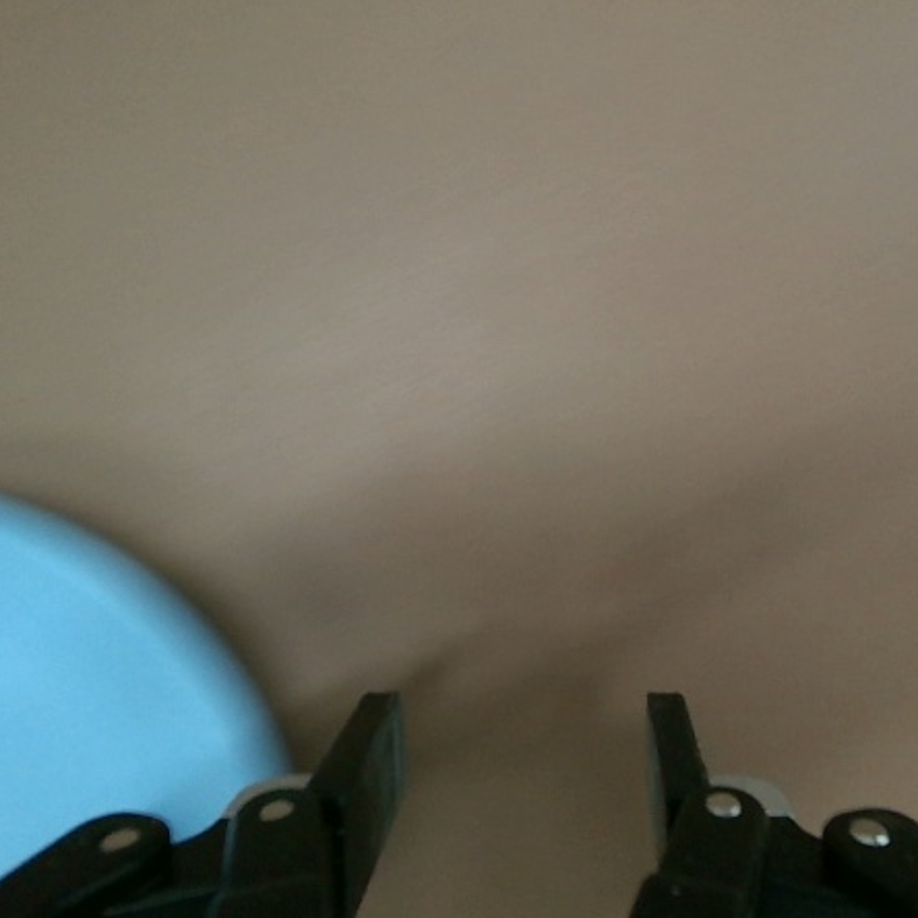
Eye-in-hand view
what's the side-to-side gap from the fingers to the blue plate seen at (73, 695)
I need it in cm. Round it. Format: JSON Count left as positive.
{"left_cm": 11}

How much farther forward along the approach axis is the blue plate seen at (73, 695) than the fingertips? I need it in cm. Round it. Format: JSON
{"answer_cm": 3}

